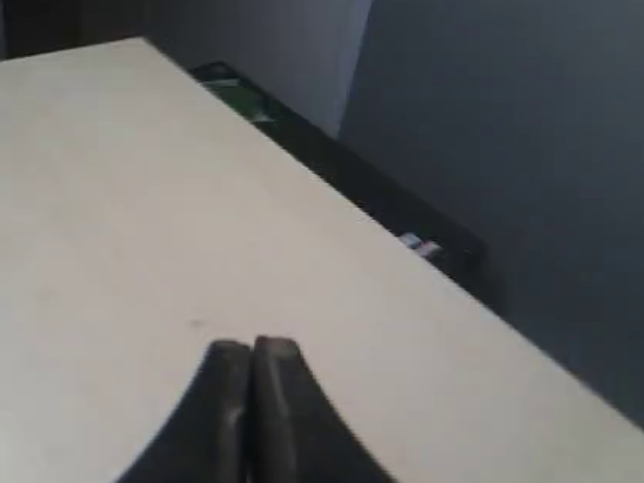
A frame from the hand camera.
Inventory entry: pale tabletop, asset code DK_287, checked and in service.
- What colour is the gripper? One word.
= Black
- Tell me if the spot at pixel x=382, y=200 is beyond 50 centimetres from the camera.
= yes
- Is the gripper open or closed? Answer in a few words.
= It looks closed.
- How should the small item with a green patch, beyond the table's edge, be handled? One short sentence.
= Reach past the table's edge slowly and grip it gently, as it is too blurry to tell how fragile it is.
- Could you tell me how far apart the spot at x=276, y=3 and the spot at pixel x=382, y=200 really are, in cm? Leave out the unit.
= 38.9
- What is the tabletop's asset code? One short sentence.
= The tabletop's asset code is DK_287.
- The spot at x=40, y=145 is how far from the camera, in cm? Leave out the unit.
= 63.1
